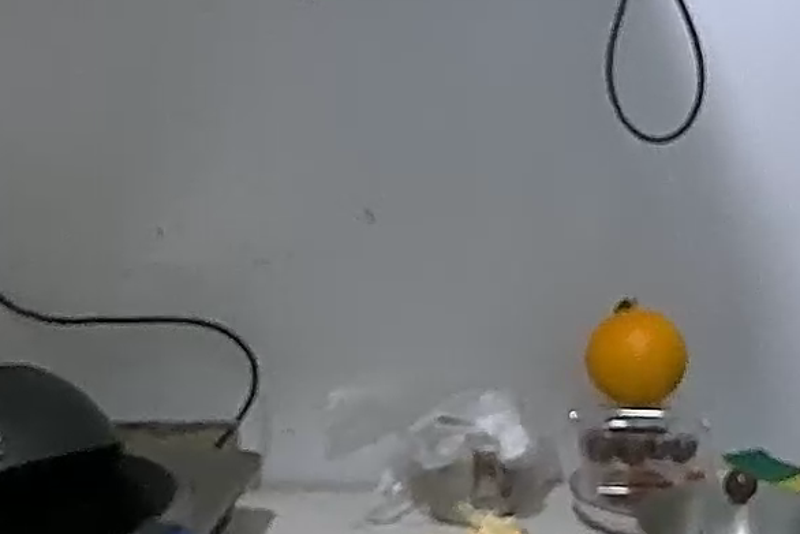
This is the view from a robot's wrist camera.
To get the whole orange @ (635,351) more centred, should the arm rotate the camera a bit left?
no
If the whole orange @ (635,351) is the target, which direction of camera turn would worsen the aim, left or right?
left
